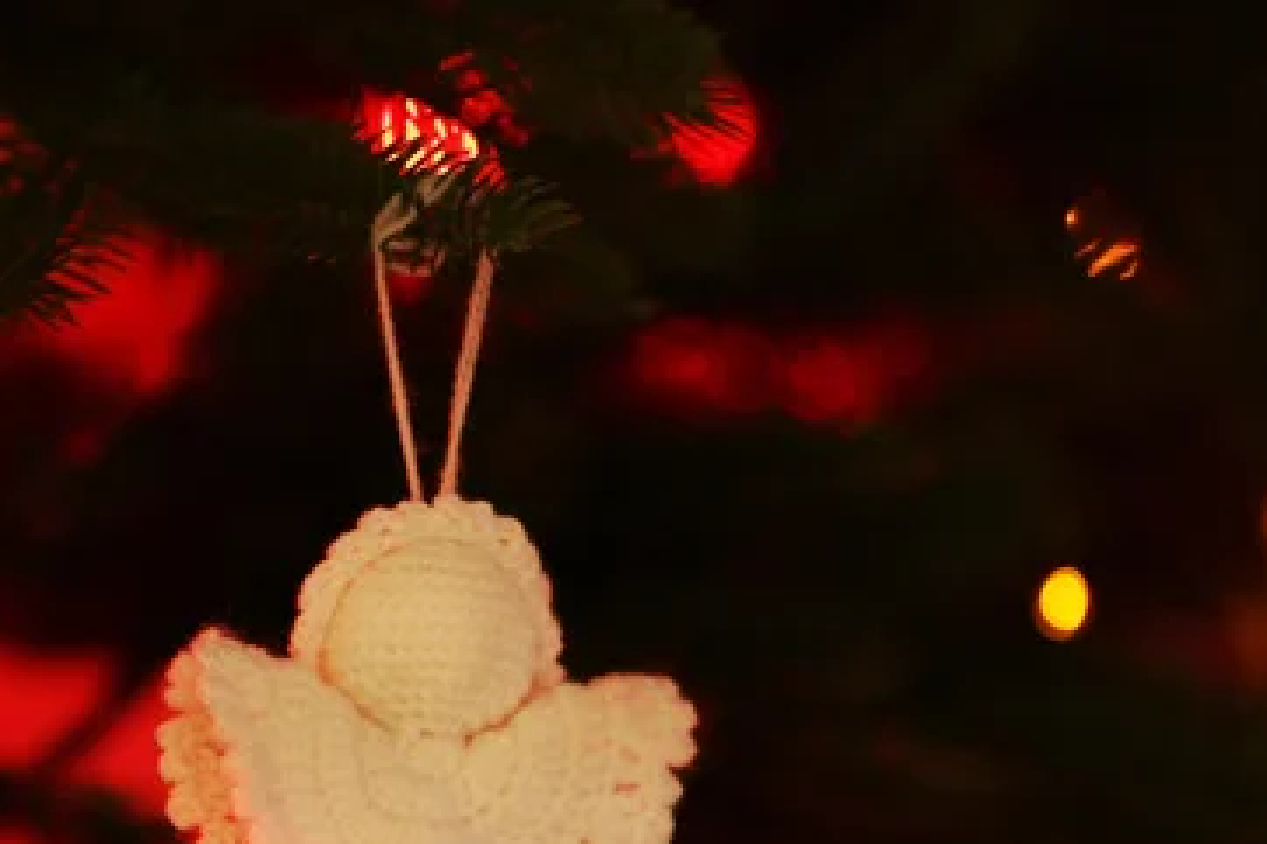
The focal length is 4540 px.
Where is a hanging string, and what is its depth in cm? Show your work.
Location: (463, 362)
Edge pixels: (407, 201), (446, 495)
Size in pixels = √((446 − 407)² + (495 − 201)²) = 297 px
Real size ≈ 3.6 cm
Depth = focal length × real size ÷ size in pixels = 4540 × 3.6 ÷ 297 = 55.0 cm
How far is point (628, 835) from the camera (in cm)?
56.5
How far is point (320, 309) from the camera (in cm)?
66.1
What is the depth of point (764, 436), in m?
0.706
